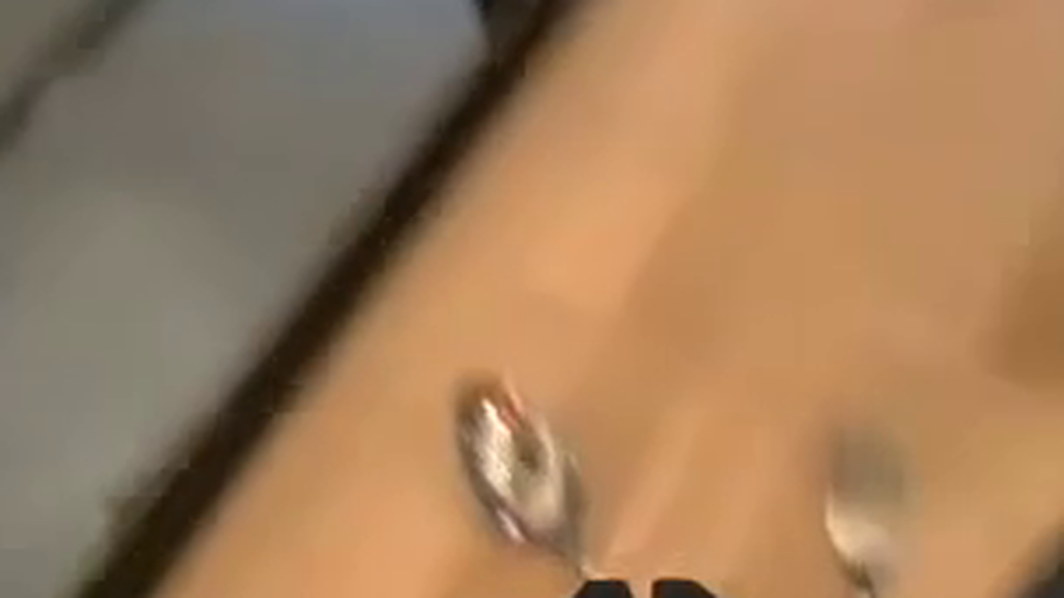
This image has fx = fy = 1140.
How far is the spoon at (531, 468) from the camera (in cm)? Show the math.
Real size ≈ 3.8 cm
Endpoints: (477, 496), (564, 453)
Apparent size = √((564 - 477)² + (496 - 453)²) = 97 px
Depth = focal length · real size / apparent size = 1140 · 3.8 / 97 = 44.7 cm
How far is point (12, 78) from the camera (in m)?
1.848
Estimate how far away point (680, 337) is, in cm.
46.5
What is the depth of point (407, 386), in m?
0.472
